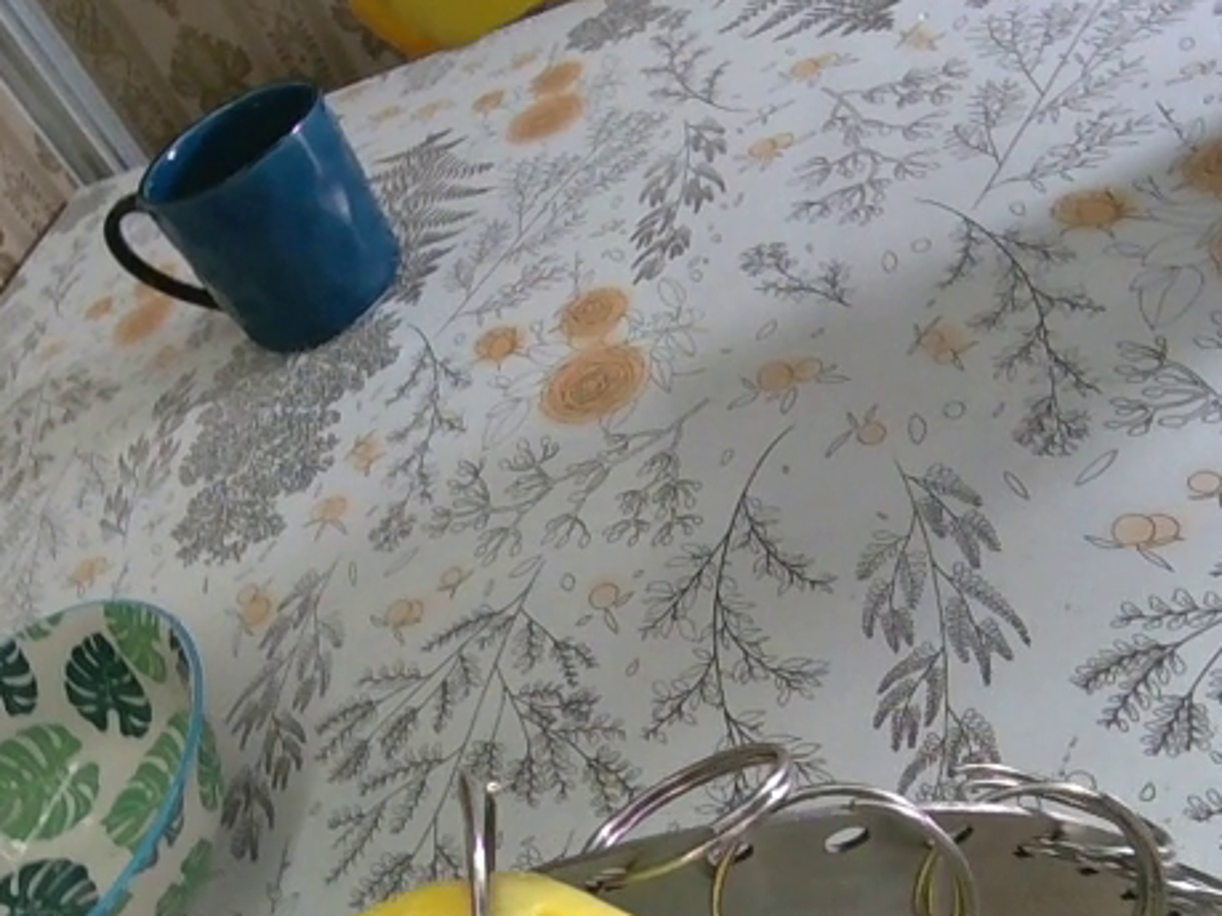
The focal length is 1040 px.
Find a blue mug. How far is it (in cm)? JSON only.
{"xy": [259, 193], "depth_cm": 40.8}
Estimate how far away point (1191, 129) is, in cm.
32.1
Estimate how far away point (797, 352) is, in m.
0.332
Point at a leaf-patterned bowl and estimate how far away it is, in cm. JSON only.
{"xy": [11, 858], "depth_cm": 31.3}
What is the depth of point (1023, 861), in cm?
11.6
